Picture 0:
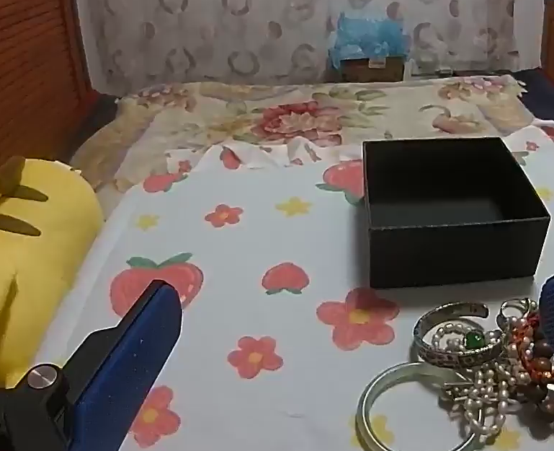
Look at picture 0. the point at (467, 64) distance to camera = 2.02 m
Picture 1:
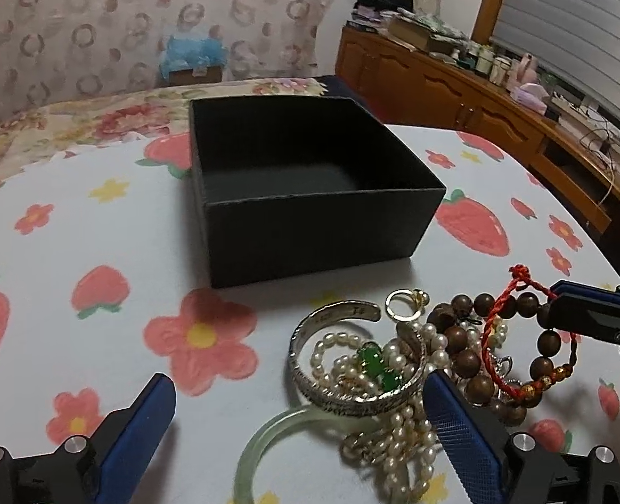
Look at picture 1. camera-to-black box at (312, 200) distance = 0.14 m
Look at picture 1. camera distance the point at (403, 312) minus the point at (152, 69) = -1.40 m
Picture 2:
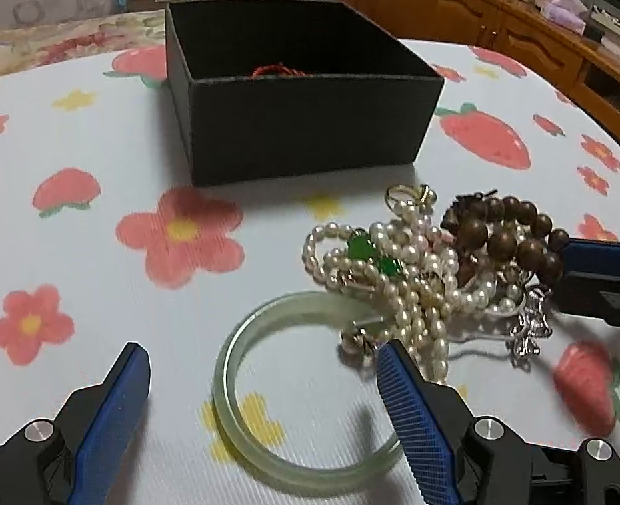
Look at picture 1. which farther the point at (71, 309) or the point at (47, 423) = The point at (71, 309)
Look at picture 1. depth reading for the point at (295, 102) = 0.23 m
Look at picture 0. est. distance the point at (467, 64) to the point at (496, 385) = 2.19 m
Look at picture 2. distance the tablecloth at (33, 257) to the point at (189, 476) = 0.11 m
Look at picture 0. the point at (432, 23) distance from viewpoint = 1.95 m
